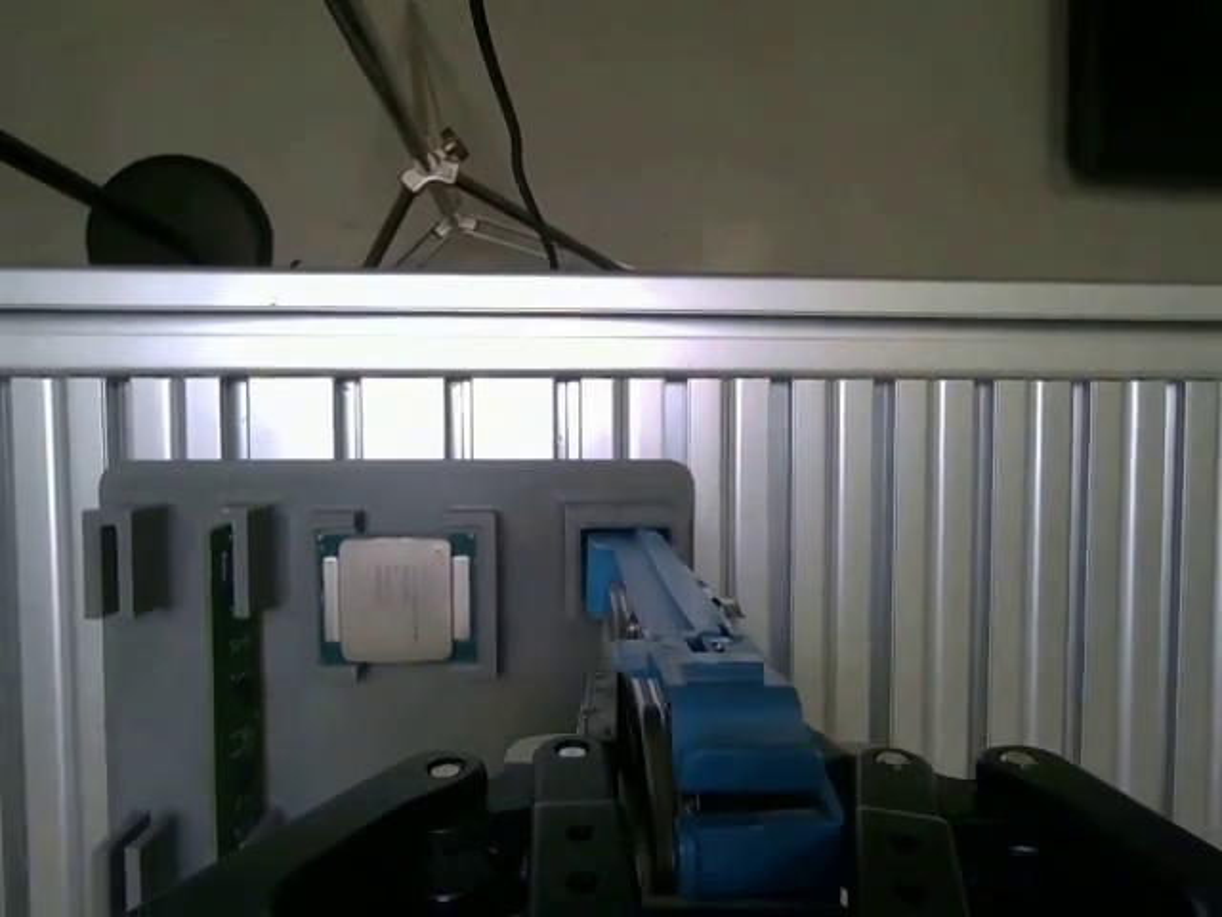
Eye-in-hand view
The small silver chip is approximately 37 millimetres in width.
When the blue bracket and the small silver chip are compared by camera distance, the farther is the small silver chip.
